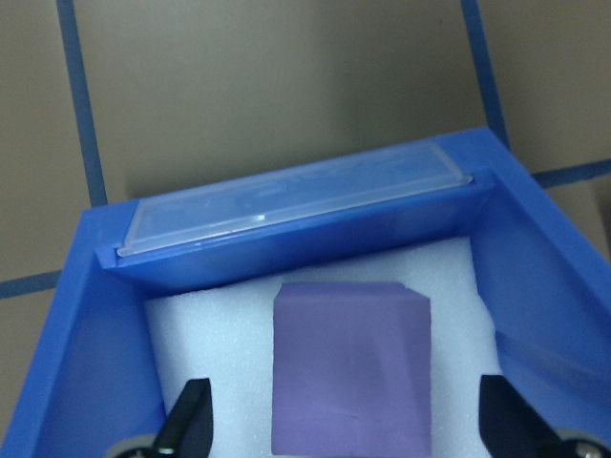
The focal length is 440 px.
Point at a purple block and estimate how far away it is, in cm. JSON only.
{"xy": [353, 341], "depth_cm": 16.4}
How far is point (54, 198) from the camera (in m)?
0.261
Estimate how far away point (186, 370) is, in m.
0.222
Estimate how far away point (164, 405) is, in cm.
22.3
